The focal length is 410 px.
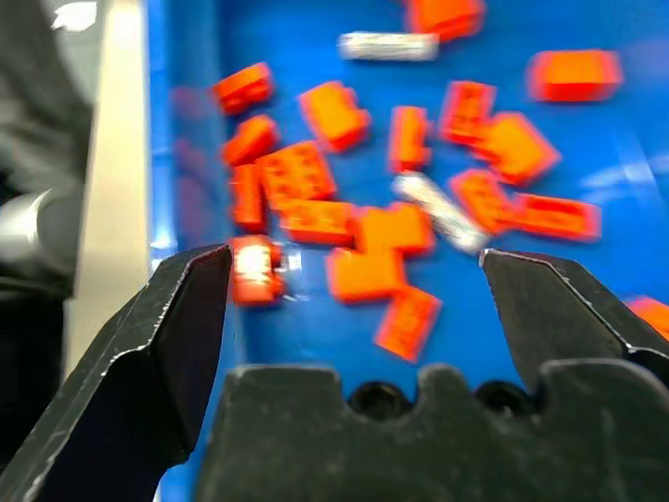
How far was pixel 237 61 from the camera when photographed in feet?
0.778

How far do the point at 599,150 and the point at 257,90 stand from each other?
0.584 ft

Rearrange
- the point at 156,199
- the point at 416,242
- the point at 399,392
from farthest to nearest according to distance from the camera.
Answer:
the point at 416,242 → the point at 156,199 → the point at 399,392

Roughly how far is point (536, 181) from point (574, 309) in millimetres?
157

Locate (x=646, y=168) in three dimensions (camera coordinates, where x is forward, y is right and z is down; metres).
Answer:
(0.200, 0.156, -0.039)

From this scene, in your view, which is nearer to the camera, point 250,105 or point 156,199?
point 156,199

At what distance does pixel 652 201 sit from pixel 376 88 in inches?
5.82

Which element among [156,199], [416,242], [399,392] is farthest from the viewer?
[416,242]

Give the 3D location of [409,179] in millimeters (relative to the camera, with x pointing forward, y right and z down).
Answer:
(198, 38, -34)

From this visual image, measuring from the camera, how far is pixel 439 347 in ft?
0.593

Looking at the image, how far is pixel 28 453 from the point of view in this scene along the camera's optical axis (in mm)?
49

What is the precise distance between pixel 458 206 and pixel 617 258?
76 millimetres

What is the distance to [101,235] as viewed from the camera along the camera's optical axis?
0.735 feet

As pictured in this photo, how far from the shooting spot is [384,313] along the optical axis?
0.187 m

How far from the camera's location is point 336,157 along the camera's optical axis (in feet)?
0.699

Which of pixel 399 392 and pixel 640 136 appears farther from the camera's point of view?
pixel 640 136

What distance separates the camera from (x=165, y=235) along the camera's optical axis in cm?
14.5

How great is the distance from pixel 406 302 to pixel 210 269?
11.7 centimetres

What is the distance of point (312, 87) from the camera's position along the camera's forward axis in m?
0.228

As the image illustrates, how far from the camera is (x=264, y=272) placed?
187mm

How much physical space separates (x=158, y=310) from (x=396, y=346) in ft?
0.427

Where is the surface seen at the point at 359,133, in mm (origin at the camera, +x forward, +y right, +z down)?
(210, 15, -59)

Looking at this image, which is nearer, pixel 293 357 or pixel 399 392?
pixel 399 392
